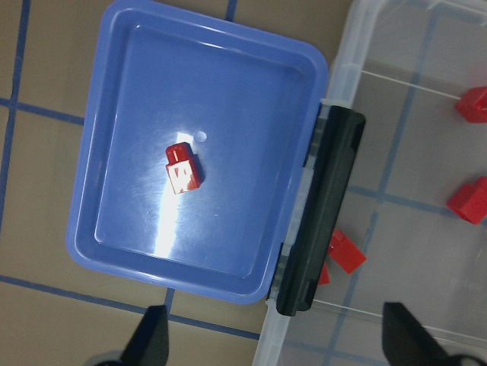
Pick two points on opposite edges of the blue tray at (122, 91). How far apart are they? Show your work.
True span ~ 32.5 cm
Edge pixels: (156, 284), (222, 20)
Span in the image = sqrt((222 - 156)**2 + (284 - 20)**2) = 272 px
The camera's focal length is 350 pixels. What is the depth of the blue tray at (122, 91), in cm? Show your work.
Depth = focal length * true span / span in the image = 350 * 32.5 / 272 = 41.8 cm
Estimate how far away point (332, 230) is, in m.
0.291
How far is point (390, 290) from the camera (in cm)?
48.3
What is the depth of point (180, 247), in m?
0.470
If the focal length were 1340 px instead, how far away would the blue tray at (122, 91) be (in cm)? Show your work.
Depth = focal length * true span / span in the image = 1340 * 32.5 / 272 = 160.1 cm
